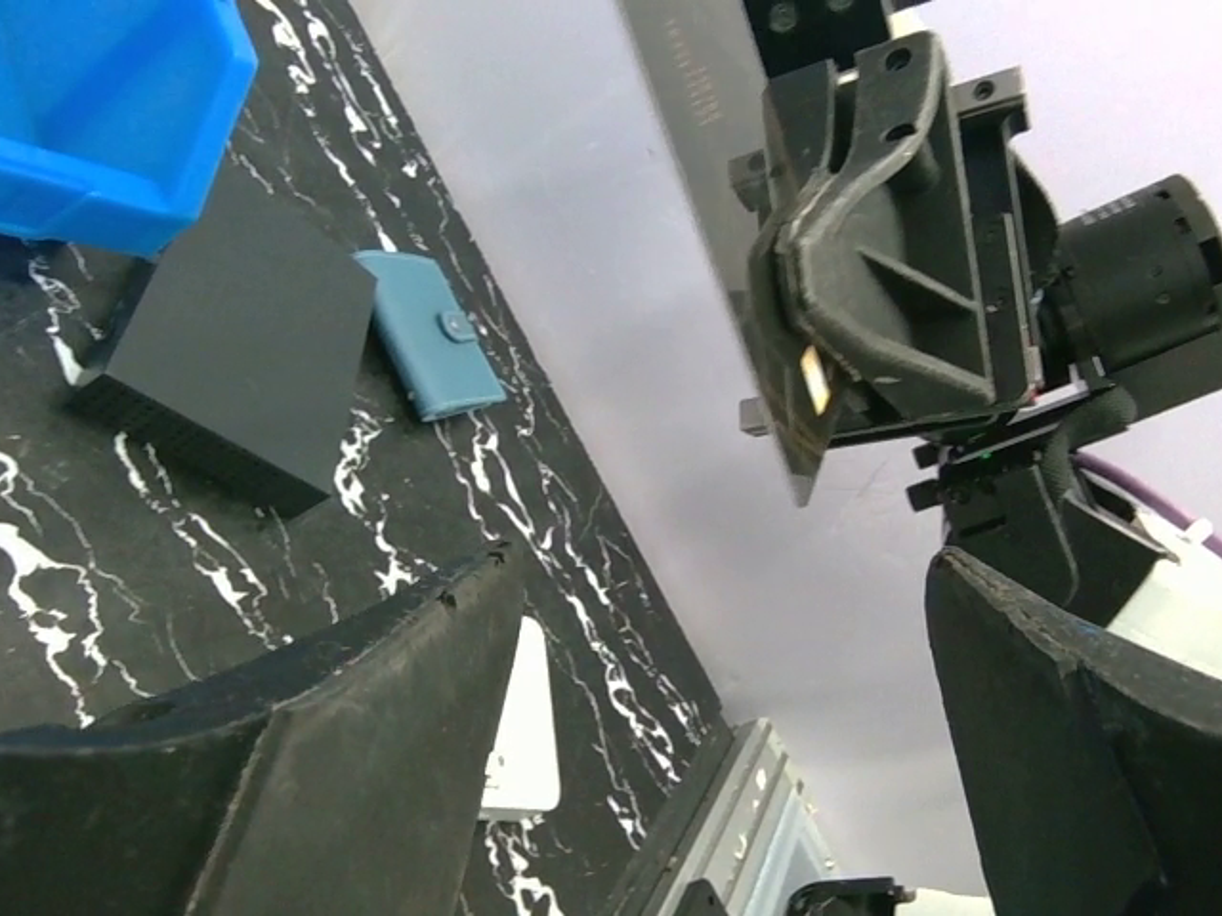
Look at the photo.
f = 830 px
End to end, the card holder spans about 10.7 cm.
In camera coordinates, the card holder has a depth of 49.7 cm.
